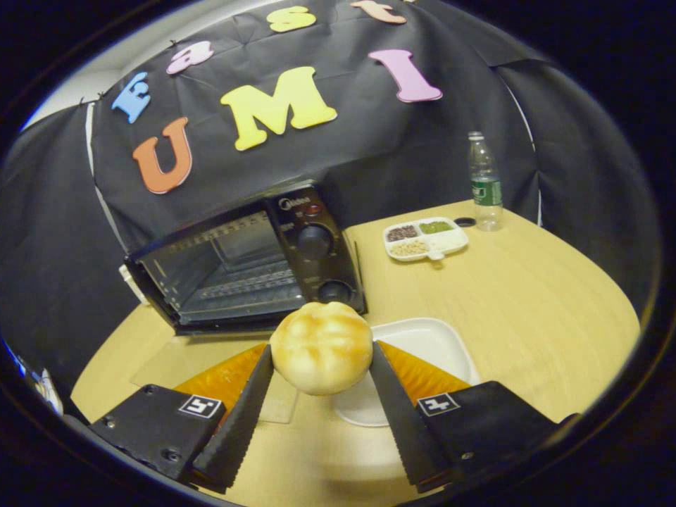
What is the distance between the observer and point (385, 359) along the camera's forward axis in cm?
11.3

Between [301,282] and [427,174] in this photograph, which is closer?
[301,282]

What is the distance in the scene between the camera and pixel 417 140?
0.603m

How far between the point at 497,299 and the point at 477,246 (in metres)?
0.156

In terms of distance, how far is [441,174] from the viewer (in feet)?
2.126

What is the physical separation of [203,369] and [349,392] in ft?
0.745

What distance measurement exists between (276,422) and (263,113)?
33.23 inches

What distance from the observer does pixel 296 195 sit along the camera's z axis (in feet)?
0.672

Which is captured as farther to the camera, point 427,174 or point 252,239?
point 427,174

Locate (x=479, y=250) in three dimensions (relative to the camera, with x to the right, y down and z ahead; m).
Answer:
(0.262, -0.008, 0.359)

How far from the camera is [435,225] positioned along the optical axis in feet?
1.516

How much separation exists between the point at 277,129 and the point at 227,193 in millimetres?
295

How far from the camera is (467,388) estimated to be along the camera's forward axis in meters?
0.067

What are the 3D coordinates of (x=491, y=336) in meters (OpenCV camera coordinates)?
(0.183, 0.107, 0.200)

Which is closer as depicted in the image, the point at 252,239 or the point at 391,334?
the point at 391,334

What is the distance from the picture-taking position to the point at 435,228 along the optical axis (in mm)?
453

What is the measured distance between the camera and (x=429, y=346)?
0.219 m

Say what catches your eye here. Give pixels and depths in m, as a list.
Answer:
- table (501, 296): 0.250 m
